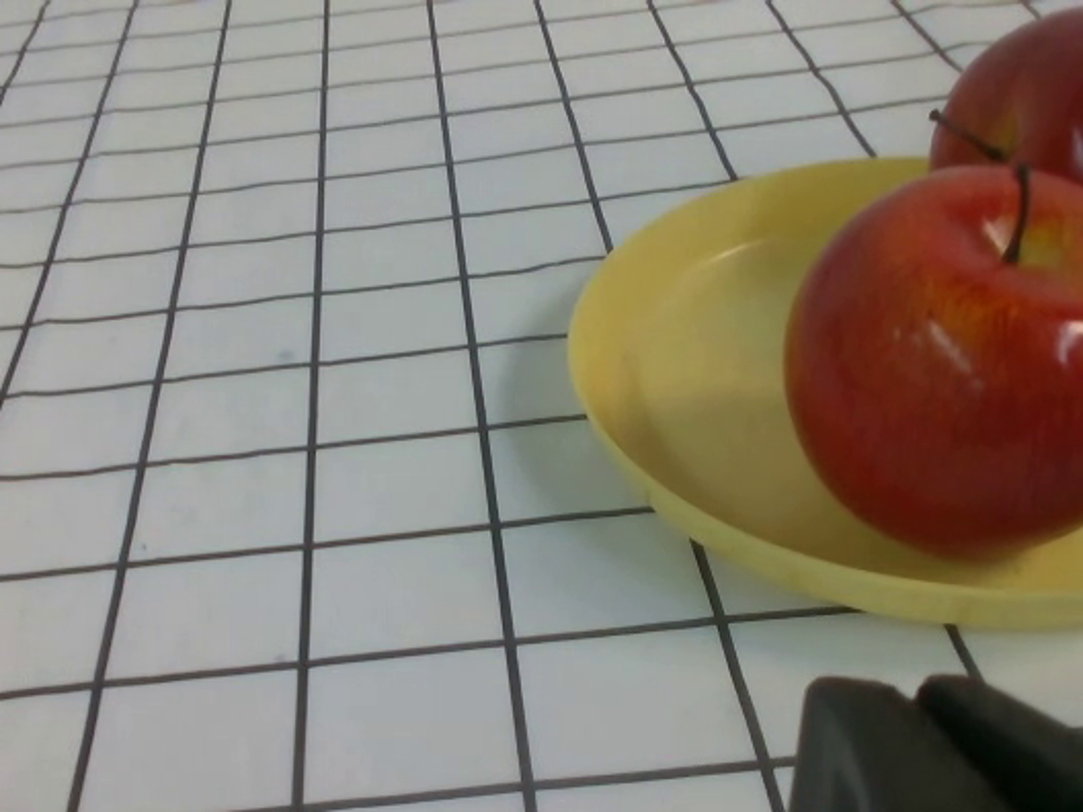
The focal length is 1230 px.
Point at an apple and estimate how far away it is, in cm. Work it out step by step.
Location: (938, 370)
Edge pixels: (933, 175), (933, 554)
Span in pixels = 554 − 175 = 379 px
Actual span ≈ 8.0 cm
Distance from the camera = focal length × actual span / span in pixels = 1230 × 8.0 / 379 = 26.0 cm
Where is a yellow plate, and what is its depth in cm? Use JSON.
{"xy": [692, 390], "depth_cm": 33.8}
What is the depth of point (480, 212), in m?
0.429
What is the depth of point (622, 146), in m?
0.450
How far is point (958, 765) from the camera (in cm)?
9.3
